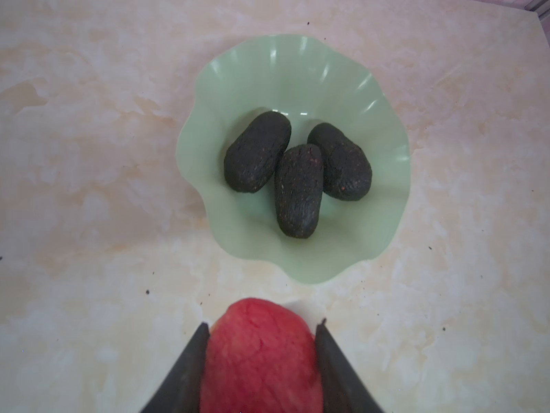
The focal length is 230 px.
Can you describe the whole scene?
A pale green bowl with a wavy rim sits on a cream, marble-patterned surface and holds three dark, oblong objects. In front of it, a round red object sits between two dark gripper fingers. A few small dark specks are scattered on the surface.
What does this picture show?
A gripper with a red, rounded object between its fingers, near a scalloped green bowl of dark oblong items on a light, mottled surface.
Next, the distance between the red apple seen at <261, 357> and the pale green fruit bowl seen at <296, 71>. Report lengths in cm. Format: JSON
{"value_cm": 25.6}
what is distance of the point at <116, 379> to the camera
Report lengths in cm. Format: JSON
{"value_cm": 19.3}
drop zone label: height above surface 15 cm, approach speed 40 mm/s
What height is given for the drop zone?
15 cm
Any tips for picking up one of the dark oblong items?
Close gently across its narrow width and lift straight up, clear of its neighbours.
